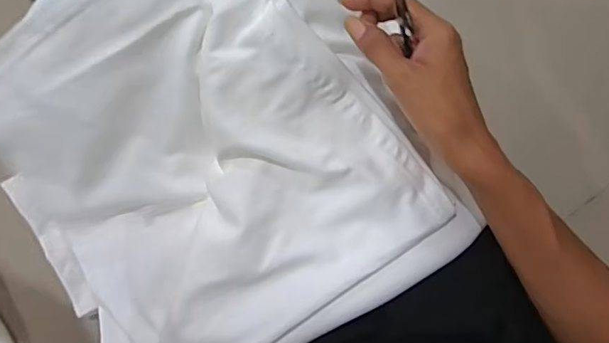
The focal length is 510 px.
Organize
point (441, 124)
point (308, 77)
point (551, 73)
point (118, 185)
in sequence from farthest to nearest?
1. point (551, 73)
2. point (118, 185)
3. point (308, 77)
4. point (441, 124)

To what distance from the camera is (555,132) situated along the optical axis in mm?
590

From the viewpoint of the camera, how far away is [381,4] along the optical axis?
1.204 feet

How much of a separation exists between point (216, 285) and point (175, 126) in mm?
129

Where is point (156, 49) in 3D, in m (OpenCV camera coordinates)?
(-0.105, -0.092, 0.404)

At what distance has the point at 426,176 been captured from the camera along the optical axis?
40.5cm

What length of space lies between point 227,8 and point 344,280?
22.2 centimetres

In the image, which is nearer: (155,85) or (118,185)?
(155,85)

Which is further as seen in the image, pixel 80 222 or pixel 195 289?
pixel 80 222

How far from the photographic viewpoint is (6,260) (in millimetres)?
626

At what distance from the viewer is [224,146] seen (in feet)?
1.361

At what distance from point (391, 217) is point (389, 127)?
0.073 meters

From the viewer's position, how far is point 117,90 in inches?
16.82

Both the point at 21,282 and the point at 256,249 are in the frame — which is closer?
the point at 256,249

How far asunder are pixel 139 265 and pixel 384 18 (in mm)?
283

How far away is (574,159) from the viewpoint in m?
0.583

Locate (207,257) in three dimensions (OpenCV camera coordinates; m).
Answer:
(-0.069, 0.065, 0.417)

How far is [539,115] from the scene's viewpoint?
594mm

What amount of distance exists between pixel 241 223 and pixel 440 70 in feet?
0.619

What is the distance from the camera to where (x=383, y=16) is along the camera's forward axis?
15.11 inches

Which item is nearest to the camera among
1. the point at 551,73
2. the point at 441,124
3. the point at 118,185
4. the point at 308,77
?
the point at 441,124

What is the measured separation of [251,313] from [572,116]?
44.7cm

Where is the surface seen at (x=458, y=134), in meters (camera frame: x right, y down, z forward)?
(0.109, -0.026, 0.341)
